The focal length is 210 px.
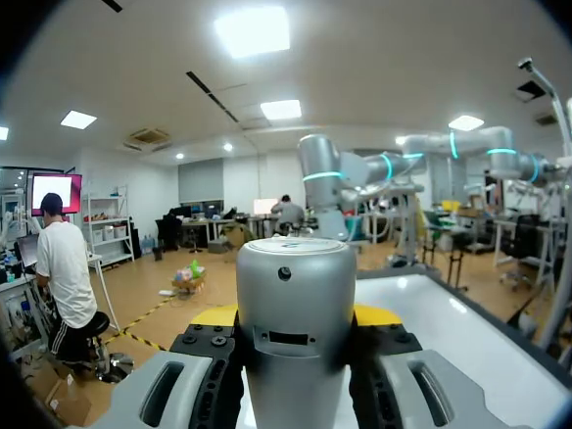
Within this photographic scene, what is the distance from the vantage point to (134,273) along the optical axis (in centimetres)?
292.9

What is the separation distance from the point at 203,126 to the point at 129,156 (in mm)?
2294

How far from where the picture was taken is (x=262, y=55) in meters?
1.699

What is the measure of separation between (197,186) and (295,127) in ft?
10.555

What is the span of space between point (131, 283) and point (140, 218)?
2.372 m

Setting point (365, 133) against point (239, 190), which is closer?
point (365, 133)

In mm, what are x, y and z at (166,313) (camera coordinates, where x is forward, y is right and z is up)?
(1775, -1294, -1050)

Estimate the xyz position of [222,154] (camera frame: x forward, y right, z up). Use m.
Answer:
(5.059, -1.649, 1.555)

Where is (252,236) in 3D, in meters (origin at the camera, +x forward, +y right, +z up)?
(3.848, -0.635, -0.412)

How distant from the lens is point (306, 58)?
5.850ft

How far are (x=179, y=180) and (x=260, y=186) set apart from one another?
2.479 meters

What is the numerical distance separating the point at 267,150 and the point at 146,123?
310.3cm

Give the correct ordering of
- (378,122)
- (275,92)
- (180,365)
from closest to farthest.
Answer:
(180,365) < (275,92) < (378,122)

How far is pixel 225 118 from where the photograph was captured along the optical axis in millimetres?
3227

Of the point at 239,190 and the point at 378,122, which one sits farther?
the point at 239,190

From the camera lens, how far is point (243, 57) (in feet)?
5.570

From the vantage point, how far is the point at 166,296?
220.6 cm

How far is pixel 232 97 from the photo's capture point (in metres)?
2.567

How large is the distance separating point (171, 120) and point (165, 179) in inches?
107.66

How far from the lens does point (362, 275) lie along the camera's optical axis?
0.751 m

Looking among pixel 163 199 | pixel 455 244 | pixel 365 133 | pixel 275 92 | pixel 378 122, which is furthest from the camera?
pixel 163 199

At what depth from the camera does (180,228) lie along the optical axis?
5095 mm

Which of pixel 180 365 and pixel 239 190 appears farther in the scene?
pixel 239 190
